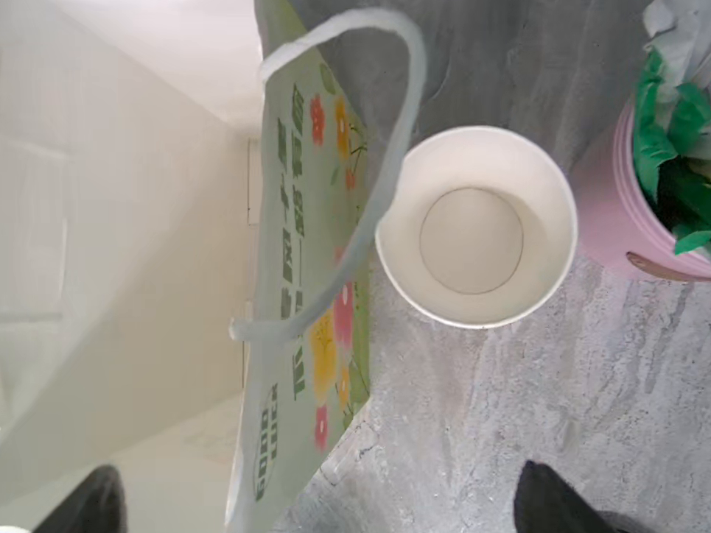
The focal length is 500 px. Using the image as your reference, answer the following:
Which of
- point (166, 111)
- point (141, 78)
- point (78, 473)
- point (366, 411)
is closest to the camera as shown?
point (78, 473)

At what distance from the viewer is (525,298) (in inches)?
9.73

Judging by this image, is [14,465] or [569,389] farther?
[569,389]

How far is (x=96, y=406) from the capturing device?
24.9 cm

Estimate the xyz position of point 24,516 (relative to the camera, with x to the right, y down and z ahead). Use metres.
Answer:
(-0.123, 0.086, 0.186)

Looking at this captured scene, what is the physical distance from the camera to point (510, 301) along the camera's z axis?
0.853 feet

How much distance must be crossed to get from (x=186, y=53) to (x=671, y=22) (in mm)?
225

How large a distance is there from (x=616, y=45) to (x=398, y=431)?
322mm

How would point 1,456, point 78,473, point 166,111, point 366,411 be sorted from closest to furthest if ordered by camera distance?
point 1,456, point 78,473, point 166,111, point 366,411

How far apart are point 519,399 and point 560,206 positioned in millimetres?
194

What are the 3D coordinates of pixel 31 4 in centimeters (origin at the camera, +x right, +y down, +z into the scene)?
(-14.2, -10.8, 19.7)

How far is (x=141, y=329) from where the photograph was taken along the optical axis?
0.929 feet

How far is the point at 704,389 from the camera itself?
1.188 ft

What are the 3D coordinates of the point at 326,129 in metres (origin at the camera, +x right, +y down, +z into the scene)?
(-0.016, -0.071, 0.266)

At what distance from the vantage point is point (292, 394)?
8.31 inches

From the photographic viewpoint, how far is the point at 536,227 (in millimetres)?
277

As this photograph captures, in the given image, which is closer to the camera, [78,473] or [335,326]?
[78,473]

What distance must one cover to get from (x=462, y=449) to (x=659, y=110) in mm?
277

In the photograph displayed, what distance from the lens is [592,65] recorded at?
0.381m

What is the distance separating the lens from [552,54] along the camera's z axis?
0.388 metres

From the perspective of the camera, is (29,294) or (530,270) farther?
(530,270)

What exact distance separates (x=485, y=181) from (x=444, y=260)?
52 millimetres

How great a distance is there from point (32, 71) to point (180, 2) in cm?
7.2
